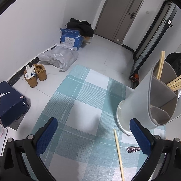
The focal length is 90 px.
depth from camera for the checked cloth at x=79, y=97
In centimeters, please. -> Looks like 22.6 cm.
How far do you reckon the checked cloth at x=79, y=97 is from the divided grey holder at x=136, y=105 in centimeters? -> Around 14.3 cm.
how far away is the patterned metal handle at x=133, y=149 from the camera in this shot
In centimeters, please. -> Around 17.2 cm.
